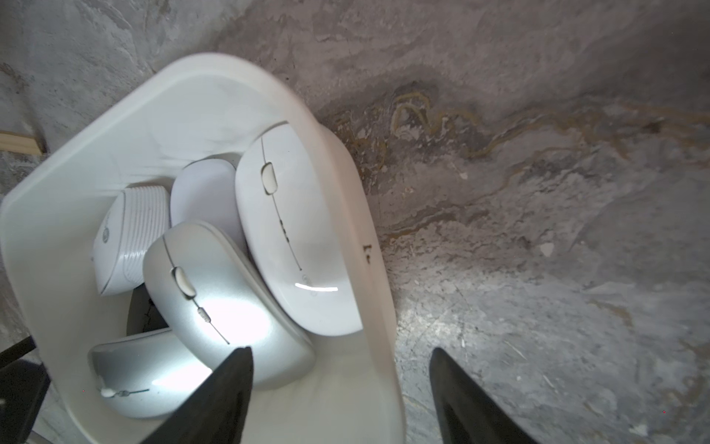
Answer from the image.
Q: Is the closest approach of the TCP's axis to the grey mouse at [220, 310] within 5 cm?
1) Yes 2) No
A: 2
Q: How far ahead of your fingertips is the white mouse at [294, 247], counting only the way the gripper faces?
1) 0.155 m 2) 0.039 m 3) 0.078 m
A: 2
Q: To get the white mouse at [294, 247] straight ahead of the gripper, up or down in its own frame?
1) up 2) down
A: 1
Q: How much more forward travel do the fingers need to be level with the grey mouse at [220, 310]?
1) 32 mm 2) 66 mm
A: 1
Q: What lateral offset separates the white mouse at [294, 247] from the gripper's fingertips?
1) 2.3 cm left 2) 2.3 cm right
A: 1
